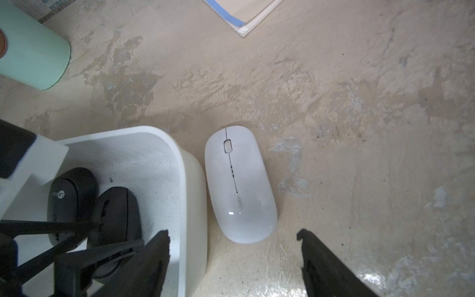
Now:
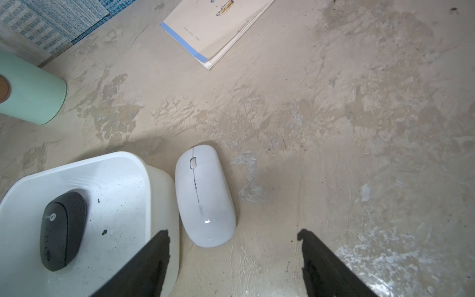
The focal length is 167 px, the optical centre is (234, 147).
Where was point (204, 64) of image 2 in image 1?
[238, 29]
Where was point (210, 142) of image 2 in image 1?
[244, 123]
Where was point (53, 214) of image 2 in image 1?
[62, 192]
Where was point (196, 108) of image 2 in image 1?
[227, 82]
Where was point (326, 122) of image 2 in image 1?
[392, 110]
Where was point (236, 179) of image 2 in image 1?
[276, 168]
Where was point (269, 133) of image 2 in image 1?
[318, 118]
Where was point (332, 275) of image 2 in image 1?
on the gripper
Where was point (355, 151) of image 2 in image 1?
[429, 147]
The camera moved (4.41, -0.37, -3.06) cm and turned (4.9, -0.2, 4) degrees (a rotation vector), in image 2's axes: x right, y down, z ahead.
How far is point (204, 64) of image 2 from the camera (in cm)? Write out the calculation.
Match in image 1: (238, 29)
Lens distortion: small, but non-square pixels can throw off triangulation
Depth by eye ≈ 26.4 cm
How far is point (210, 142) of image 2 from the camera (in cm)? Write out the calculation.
Match in image 1: (244, 123)
Lens distortion: small
Without the rotation = (244, 123) rotated by (-4.9, 0.2, -4) degrees = (243, 137)
Disparity in x = 243 - 210 = 33 px
Pixels from centre = 243 - 234 = 9 px
Depth = (focal length × move right - pixels from centre × move ahead) / disparity = (167 × 4.41 - 9 × (-3.06)) / 33 = (736.47 - (-27.54)) / 33 = 764.01 / 33 = 23.2 cm
